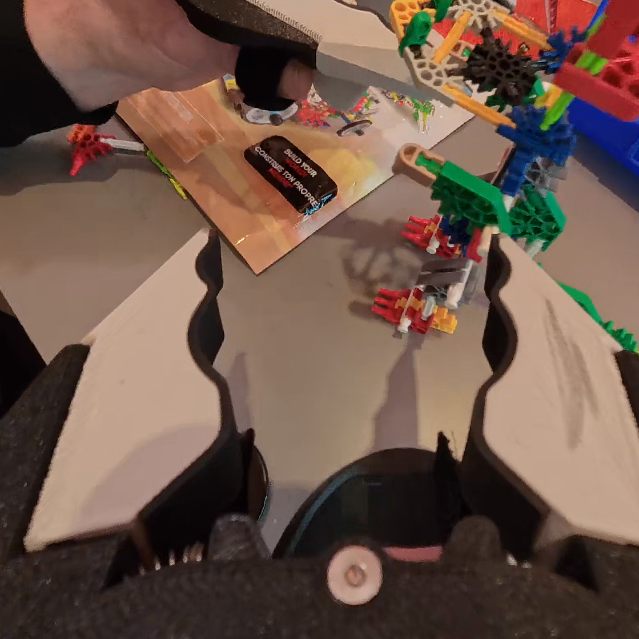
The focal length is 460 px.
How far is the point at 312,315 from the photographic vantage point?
285 millimetres

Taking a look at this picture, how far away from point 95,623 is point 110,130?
0.371 meters

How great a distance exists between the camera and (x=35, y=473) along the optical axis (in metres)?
0.072

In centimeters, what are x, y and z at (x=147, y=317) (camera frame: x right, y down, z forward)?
(-3.5, -0.1, 9.9)

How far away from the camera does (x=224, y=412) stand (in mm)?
79

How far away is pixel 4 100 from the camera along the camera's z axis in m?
0.265

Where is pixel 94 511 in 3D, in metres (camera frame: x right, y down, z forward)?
(-0.029, 0.025, 0.067)

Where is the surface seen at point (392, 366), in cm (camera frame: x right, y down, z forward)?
(4.5, 2.6, 26.9)

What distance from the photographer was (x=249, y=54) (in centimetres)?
19.4

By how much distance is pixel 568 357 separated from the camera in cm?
8.4

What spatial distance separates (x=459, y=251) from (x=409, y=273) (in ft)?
0.229

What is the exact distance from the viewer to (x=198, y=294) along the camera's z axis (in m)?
0.105

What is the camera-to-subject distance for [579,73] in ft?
0.322

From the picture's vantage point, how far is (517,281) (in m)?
0.104
